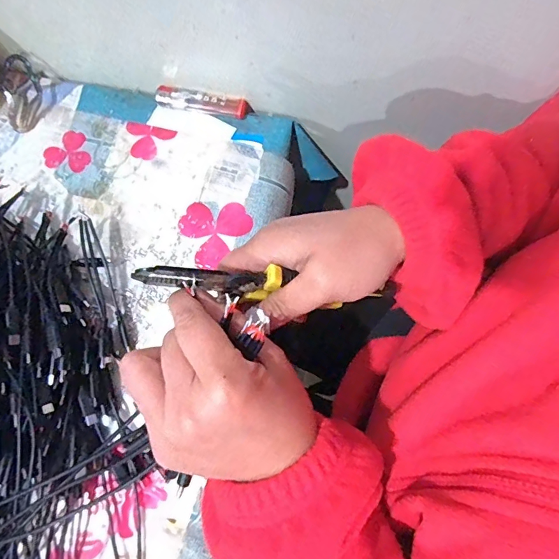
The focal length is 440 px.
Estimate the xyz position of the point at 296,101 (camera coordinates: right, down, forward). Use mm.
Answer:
(15, -165, 401)

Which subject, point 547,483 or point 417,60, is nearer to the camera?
point 547,483

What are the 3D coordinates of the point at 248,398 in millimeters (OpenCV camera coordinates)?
(-15, 57, 209)

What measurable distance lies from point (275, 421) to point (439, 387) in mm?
126

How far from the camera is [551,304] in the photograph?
0.738 feet

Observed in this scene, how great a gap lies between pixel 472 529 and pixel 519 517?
23 mm

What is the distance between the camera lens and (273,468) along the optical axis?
0.23 meters

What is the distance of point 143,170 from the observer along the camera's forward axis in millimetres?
397

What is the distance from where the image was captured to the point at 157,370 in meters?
0.23

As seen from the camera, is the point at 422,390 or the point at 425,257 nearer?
the point at 425,257

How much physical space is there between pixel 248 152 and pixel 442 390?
0.26 meters

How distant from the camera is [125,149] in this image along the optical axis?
40.2 centimetres

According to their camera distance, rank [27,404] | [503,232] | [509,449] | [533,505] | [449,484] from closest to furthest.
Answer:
[533,505] → [509,449] → [449,484] → [503,232] → [27,404]

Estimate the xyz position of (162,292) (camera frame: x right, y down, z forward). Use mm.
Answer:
(-101, 11, 374)

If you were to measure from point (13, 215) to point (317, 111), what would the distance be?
29.1 centimetres

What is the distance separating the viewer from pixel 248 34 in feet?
1.12

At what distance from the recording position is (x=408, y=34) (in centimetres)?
30.8

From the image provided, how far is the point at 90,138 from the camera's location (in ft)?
1.33

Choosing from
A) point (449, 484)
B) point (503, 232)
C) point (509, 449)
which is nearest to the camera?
point (509, 449)

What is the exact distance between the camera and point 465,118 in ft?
1.27

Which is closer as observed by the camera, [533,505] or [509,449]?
[533,505]

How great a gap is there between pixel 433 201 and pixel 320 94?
0.623 ft

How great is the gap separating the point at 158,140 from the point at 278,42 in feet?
0.46
